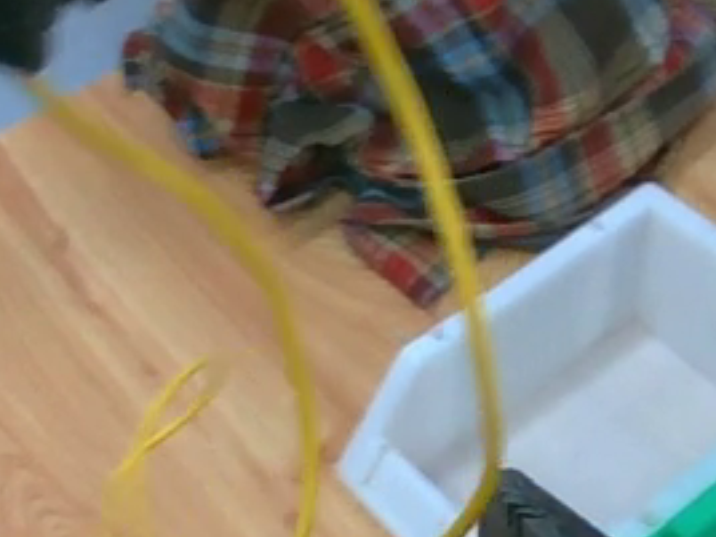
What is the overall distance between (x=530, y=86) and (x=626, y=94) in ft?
0.158

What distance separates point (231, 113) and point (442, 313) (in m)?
0.157

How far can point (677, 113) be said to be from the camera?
604 millimetres

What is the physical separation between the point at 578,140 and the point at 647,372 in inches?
4.76

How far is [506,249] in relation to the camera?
599 mm

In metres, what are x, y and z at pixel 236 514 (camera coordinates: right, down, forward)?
(-0.055, 0.111, 0.509)

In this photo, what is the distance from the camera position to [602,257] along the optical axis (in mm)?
502

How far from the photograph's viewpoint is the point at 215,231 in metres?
0.628

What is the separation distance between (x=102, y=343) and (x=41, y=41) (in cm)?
51.2

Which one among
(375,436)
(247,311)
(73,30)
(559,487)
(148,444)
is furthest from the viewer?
(73,30)

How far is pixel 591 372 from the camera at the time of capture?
1.775ft

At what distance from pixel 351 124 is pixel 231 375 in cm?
14.2

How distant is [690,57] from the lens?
0.612 metres

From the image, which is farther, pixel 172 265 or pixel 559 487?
pixel 172 265

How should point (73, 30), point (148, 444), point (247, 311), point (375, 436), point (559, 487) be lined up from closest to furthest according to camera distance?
point (375, 436)
point (559, 487)
point (148, 444)
point (247, 311)
point (73, 30)

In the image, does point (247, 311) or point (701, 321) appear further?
point (247, 311)

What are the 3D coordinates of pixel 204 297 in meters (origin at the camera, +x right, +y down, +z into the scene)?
(-0.081, 0.016, 0.598)

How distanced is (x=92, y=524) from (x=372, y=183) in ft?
0.753

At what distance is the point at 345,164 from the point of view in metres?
0.614

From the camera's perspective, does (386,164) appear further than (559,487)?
Yes

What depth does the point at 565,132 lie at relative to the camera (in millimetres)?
578

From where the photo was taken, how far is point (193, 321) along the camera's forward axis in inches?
23.10

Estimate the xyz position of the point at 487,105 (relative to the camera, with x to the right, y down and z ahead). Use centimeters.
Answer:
(6.6, -8.3, 60.2)
